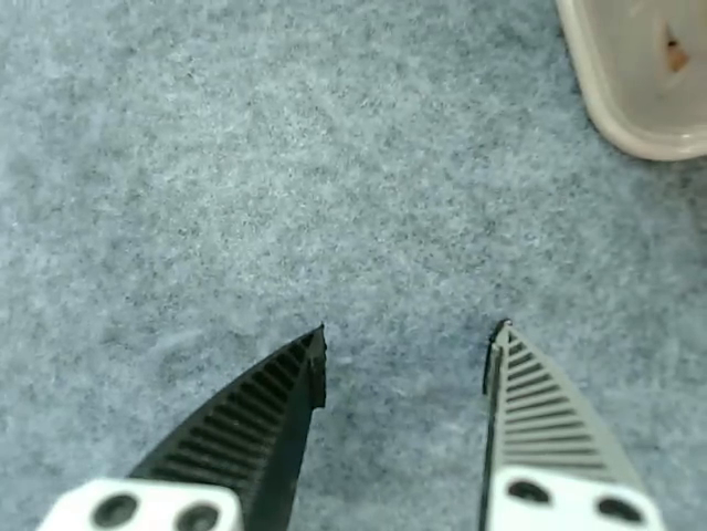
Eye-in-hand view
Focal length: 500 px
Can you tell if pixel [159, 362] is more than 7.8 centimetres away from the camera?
yep
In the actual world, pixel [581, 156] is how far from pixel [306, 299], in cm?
7.7 centimetres
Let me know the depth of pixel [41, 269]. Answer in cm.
14.6 centimetres
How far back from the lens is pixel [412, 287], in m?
0.126 metres
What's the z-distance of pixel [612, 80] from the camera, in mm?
119 millimetres
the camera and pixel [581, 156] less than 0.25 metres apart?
yep
